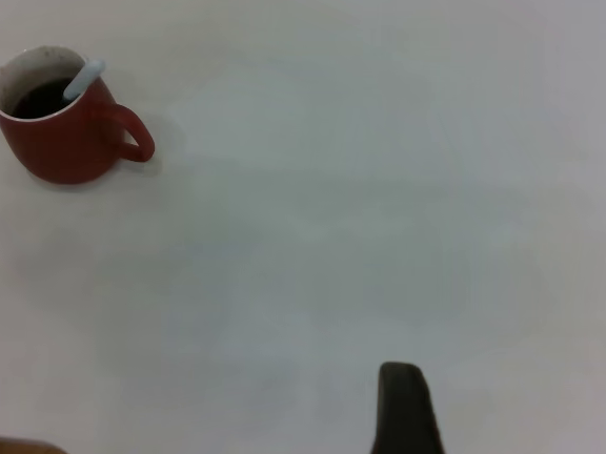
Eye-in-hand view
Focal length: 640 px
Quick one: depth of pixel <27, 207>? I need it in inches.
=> Looks like 22.2 inches.
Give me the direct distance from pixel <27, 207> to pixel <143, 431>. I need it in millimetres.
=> 229 millimetres or so.
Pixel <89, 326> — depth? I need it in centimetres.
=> It's roughly 51.2 centimetres from the lens.
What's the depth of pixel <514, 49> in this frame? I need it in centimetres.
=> Somewhere near 65.2 centimetres.
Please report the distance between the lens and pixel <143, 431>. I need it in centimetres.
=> About 47.3 centimetres from the camera.
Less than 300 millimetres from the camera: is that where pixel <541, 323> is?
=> no
